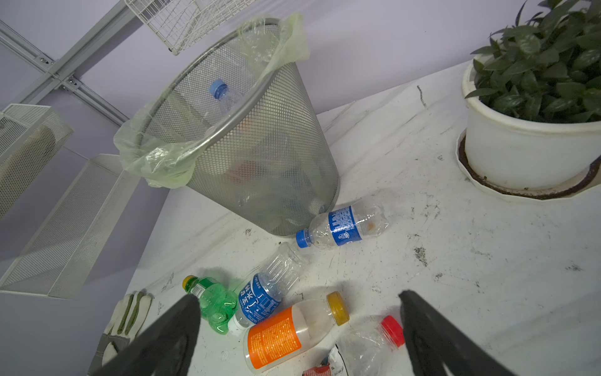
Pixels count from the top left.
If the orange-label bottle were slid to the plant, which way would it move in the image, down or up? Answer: up
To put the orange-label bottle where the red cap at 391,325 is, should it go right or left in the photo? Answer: right
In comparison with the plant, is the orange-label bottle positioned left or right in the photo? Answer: left
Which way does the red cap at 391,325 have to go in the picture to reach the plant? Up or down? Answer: up
